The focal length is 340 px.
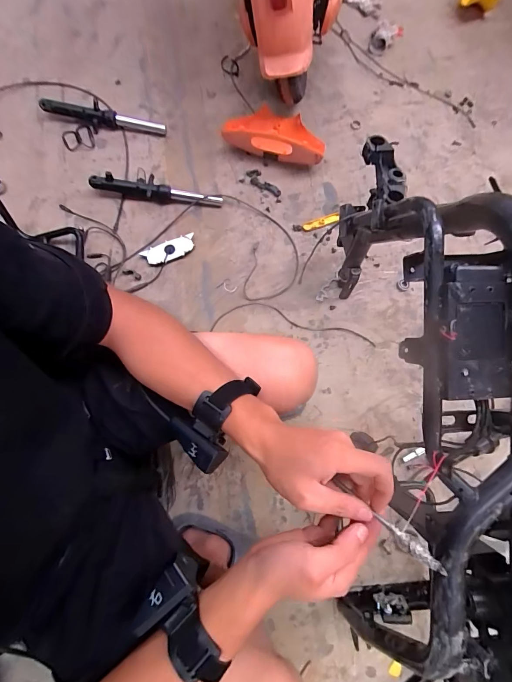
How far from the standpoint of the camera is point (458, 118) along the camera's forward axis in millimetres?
1141

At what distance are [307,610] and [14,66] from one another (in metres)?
1.697

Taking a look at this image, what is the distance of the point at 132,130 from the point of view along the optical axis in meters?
1.011

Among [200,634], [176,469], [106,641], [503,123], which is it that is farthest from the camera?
[503,123]

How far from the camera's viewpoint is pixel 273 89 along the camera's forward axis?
109.1cm

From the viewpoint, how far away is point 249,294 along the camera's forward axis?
901 millimetres

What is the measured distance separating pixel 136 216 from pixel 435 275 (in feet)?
2.750

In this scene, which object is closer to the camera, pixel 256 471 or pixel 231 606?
pixel 231 606

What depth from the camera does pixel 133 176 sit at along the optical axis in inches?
39.97

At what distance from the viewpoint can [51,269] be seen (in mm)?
310

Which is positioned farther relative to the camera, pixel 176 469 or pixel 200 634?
pixel 176 469

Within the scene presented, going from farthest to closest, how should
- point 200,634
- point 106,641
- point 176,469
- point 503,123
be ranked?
point 503,123, point 176,469, point 106,641, point 200,634

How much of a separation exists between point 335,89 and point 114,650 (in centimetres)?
151.6

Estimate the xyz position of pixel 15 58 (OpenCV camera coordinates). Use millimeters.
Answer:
(-754, -883, 1058)

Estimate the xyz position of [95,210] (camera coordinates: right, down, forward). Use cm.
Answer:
(-44.6, -36.2, 93.8)

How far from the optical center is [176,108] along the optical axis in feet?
3.390

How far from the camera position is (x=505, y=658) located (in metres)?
0.374

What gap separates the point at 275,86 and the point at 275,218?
0.468 metres

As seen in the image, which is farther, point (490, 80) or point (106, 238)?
point (490, 80)

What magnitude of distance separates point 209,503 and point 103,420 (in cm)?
42.6

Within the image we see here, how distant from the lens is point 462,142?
3.616 feet

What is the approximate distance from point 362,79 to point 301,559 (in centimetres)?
148.0

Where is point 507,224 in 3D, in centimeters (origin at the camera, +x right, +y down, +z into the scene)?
(26.8, -12.4, 36.0)
